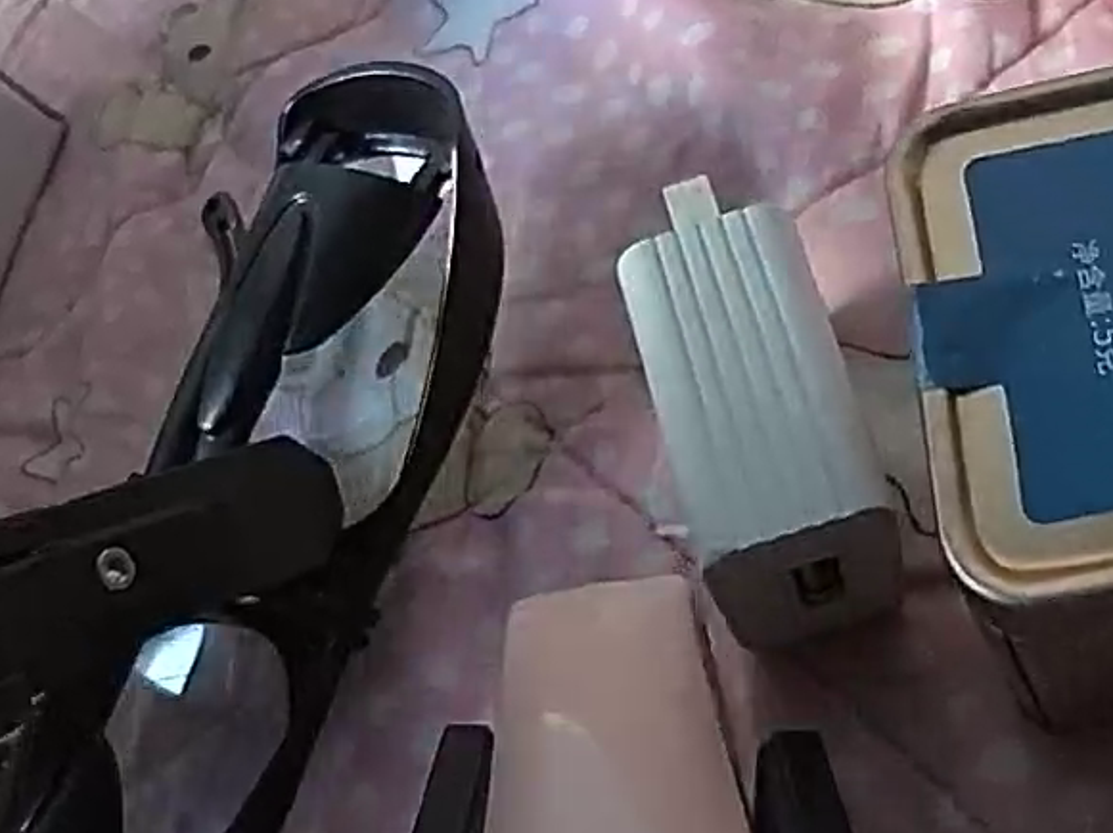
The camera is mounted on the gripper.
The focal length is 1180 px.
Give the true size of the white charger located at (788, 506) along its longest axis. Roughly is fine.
6 cm

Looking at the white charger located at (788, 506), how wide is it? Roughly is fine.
2 cm

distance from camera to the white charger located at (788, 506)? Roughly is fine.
12 cm

